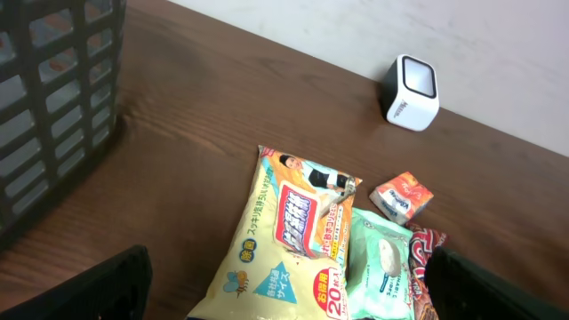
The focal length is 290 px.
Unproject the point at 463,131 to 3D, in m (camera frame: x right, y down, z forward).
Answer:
(0.384, -0.064, 0.622)

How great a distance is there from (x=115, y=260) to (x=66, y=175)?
0.660 ft

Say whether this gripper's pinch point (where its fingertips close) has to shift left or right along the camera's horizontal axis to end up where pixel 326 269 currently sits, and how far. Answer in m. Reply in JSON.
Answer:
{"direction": "right", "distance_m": 0.033}

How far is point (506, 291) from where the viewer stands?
0.209ft

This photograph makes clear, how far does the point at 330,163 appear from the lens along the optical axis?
39.9 cm

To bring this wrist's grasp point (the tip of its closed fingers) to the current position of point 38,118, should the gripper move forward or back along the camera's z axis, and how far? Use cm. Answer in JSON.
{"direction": "forward", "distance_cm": 7.0}

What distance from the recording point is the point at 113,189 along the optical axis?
0.879 feet

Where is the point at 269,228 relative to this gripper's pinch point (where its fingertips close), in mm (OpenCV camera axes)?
(-13, 22, 146)

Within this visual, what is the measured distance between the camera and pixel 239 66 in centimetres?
47.9

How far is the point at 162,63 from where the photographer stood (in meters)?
0.41

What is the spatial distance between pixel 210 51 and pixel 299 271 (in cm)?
39.5

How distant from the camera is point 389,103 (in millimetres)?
519

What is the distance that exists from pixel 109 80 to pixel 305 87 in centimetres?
34.1

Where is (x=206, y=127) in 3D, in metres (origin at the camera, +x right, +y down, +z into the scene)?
(-0.100, -0.042, 0.362)

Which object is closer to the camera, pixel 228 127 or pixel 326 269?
pixel 326 269

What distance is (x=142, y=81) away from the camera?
1.235 feet

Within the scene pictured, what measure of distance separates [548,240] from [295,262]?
48.2 cm

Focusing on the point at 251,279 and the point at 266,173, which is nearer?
the point at 251,279

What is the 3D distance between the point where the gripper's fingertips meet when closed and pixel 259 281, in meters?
0.13

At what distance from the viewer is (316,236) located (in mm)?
276

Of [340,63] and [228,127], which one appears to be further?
[340,63]

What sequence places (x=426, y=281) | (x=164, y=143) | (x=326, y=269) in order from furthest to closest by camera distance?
(x=164, y=143), (x=326, y=269), (x=426, y=281)

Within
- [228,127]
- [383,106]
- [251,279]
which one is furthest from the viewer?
[383,106]

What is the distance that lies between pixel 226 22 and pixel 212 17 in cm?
2.9

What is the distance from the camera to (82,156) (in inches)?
9.33

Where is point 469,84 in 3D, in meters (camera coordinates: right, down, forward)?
(0.396, -0.164, 0.619)

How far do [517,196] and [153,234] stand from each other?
0.60 meters
